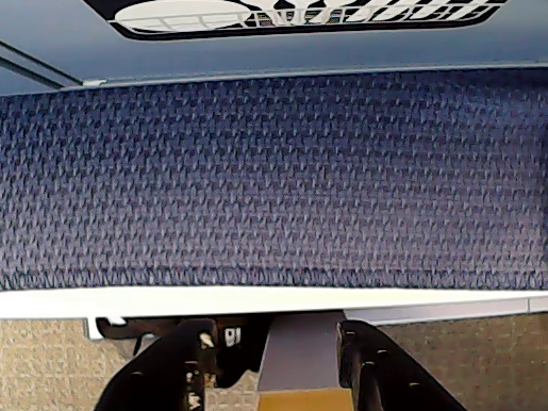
Tell me the distance from the viewpoint to the surface at (263,88). Measure in cm. Answer in JSON.
=> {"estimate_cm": 24.4}
Where in the image do you see the blue carpet strip, and how far from the camera (in cm)? Answer in JSON.
=> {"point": [250, 180], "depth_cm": 24.7}
Which one is closer to the lens, the surface at (542,119) or the surface at (479,18), in this image? Answer in JSON.
=> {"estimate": "surface at (479,18)"}
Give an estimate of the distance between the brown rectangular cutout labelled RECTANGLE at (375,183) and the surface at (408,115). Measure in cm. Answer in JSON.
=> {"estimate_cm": null}
